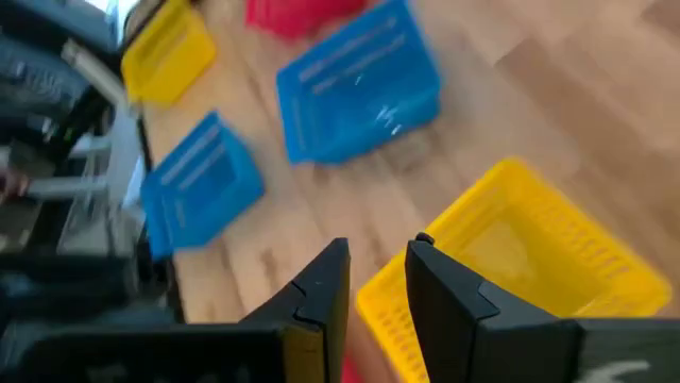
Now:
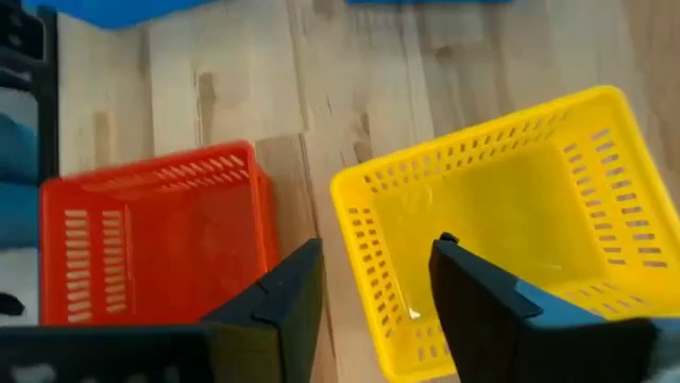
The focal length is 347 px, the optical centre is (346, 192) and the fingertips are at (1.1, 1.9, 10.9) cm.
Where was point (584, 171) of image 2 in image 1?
[542, 215]
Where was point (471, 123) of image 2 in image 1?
[446, 207]
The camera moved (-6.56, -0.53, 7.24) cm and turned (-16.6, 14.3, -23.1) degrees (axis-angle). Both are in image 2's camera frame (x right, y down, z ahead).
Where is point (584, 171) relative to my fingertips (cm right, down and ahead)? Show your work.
In image 1: (542, 215)
Lens distortion: small
Corrected for the turn = (542, 215) rotated by (16.6, -14.3, 23.1) degrees = (438, 170)
Parallax in x = 438 - 584 = -146 px
Pixels from centre = 438 - 346 = 92 px
Depth = (focal length * move right - pixels from centre * move ahead) / parallax = (347 * (-6.56) - 92 * 7.24) / (-146) = (-2276.32 - 666.08) / (-146) = -2942.4 / (-146) = 20.2 cm
Right of the camera: about 14.1 cm
Down from the camera: about -1.2 cm
Offset = (right, down, depth) - fingertips = (14.1, -1.2, 20.2) - (1.1, 1.9, 10.9) = (13.0, -3.1, 9.3) cm
Would closing now pinch that exact spot? no
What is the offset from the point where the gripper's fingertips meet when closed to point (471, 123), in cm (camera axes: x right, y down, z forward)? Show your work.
In image 1: (446, 207)
Lens distortion: small
Corrected for the turn = (446, 207) rotated by (16.6, -14.3, 23.1) degrees = (366, 129)
Parallax in x = 366 - 471 = -105 px
Pixels from centre = 366 - 346 = 20 px
Depth = (focal length * move right - pixels from centre * move ahead) / parallax = (347 * (-6.56) - 20 * 7.24) / (-105) = (-2276.32 - 144.8) / (-105) = -2421.12 / (-105) = 23.1 cm
Right of the camera = (x - centre x) * depth / focal length = (471 - 346) * 23.1 / 347 = 8.3 cm
Down from the camera = (y - centre y) * depth / focal length = (123 - 192) * 23.1 / 347 = -4.6 cm
Offset = (right, down, depth) - fingertips = (8.3, -4.6, 23.1) - (1.1, 1.9, 10.9) = (7.2, -6.5, 12.2) cm
Would closing now pinch that exact spot? no
